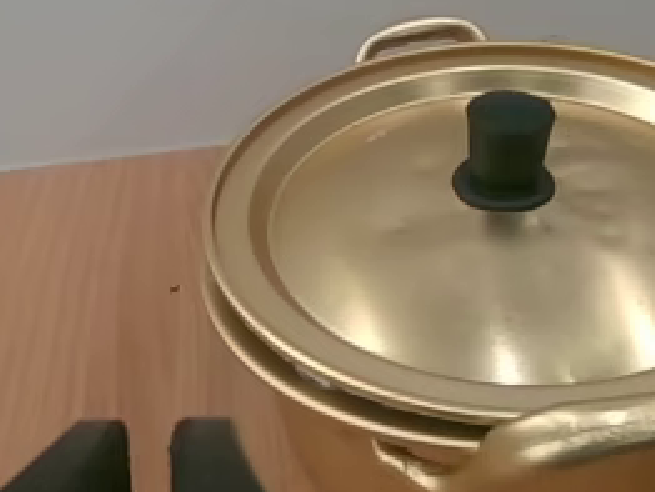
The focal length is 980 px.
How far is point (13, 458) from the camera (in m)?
0.321
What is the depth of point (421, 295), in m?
0.244
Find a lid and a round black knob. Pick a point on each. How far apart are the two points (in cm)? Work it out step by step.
Lid: at (476, 231), depth ≈ 25.7 cm
Round black knob: at (503, 178), depth ≈ 25.9 cm
Offset in the image plane ≈ 1.6 cm
Depth offset = 25.9 − 25.7 = 0.2 cm
Distance = √(offset in the image plane² + depth offset²) = √(1.6² + 0.2²) = 1.6 cm
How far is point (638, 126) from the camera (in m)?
0.304
